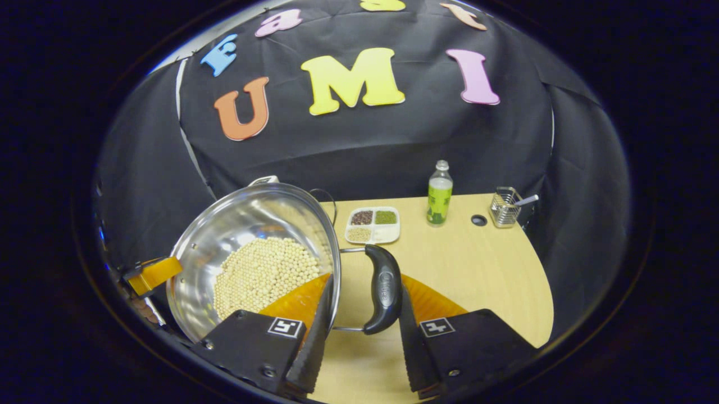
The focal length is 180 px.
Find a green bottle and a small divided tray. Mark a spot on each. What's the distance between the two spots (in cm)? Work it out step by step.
Green bottle: pixel (440, 180), depth ~ 42.1 cm
Small divided tray: pixel (383, 233), depth ~ 50.5 cm
Difference in the image plane ~ 21.2 cm
Depth difference = 50.5 - 42.1 = 8.4 cm
Total distance = sqrt(difference in the image plane**2 + depth difference**2) = sqrt(21.2**2 + 8.4**2) = 22.8 cm
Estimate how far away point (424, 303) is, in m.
0.091
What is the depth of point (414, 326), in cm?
7.0
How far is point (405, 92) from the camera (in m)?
0.511
